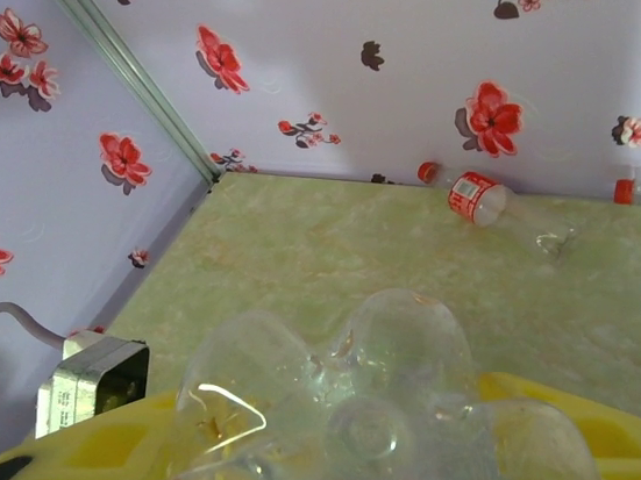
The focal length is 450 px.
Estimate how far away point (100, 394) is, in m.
0.201
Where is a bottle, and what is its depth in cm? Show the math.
Pixel: (478, 199)
Endpoints: (483, 226), (505, 187)
Size in the image = √((505 - 483)² + (226 - 187)²) = 45 px
True size ≈ 5.9 cm
Distance from the camera = focal length × true size / size in the image = 450 × 5.9 / 45 = 59.0 cm
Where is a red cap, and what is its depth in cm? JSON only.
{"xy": [624, 187], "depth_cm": 52.8}
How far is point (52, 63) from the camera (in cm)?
70.9
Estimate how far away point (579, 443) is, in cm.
6.3
